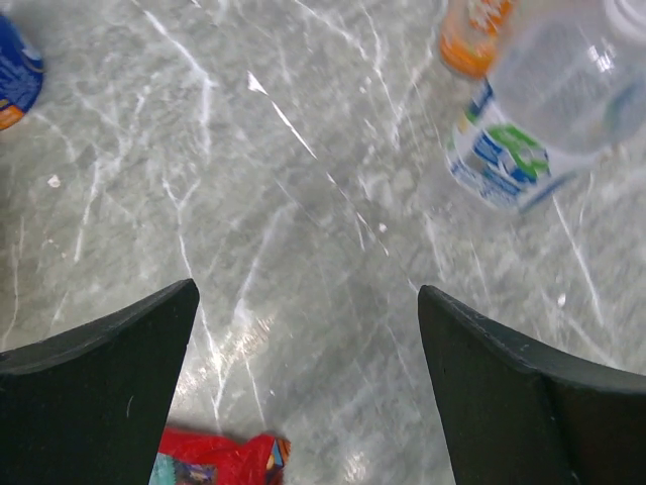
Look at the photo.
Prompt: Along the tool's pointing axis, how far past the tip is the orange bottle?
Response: roughly 22.5 cm

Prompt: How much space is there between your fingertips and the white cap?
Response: roughly 14.8 cm

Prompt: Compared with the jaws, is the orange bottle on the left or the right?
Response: right

